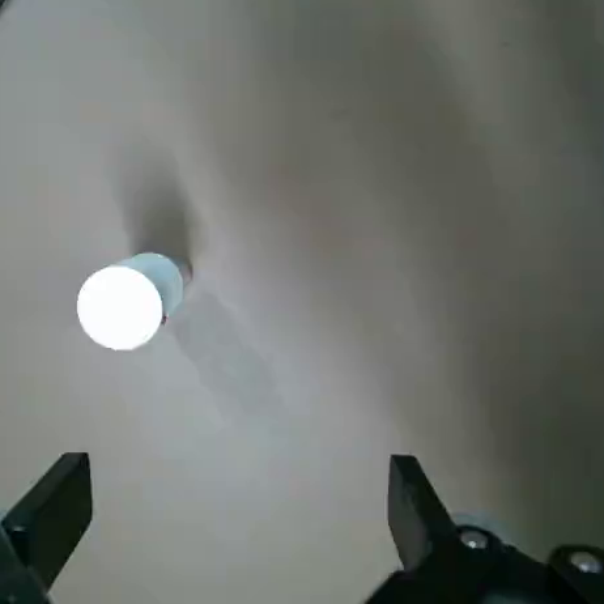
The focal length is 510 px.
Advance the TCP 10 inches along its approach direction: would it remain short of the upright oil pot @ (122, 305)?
No.
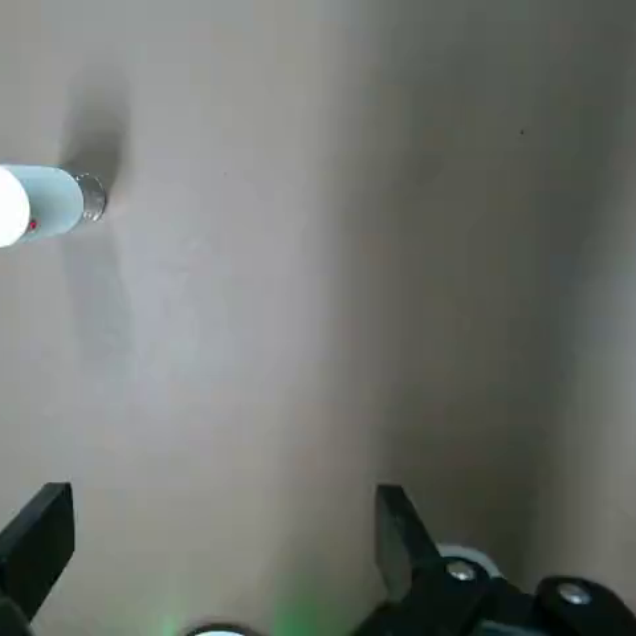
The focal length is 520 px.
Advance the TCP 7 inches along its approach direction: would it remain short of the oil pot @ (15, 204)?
Yes.
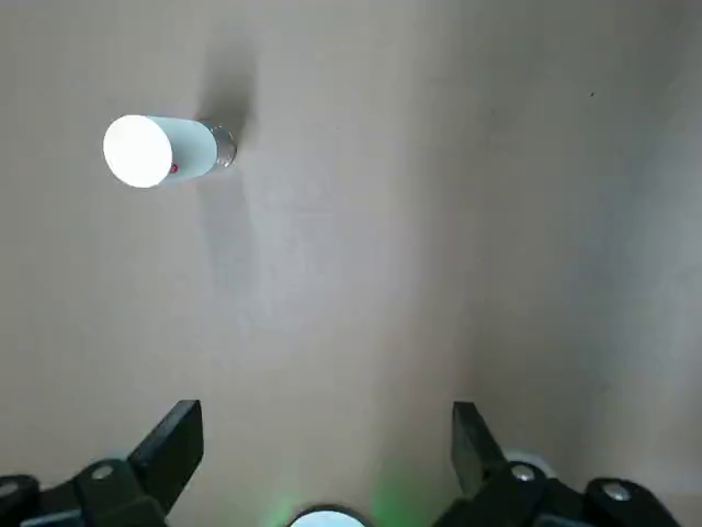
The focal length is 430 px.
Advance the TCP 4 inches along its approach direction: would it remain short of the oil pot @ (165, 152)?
Yes.
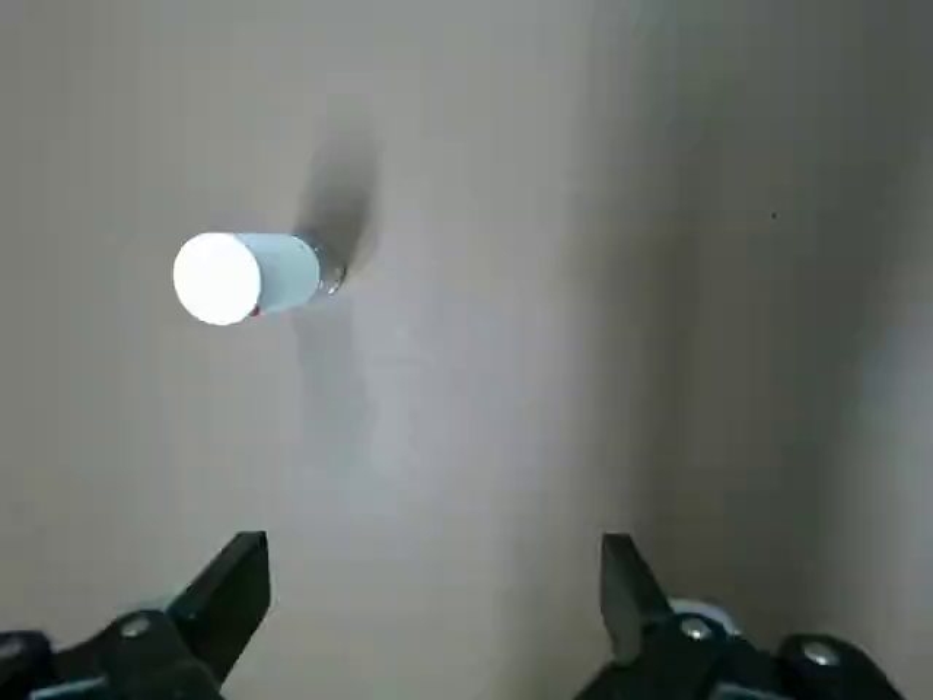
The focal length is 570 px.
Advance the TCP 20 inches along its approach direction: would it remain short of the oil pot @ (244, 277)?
No.
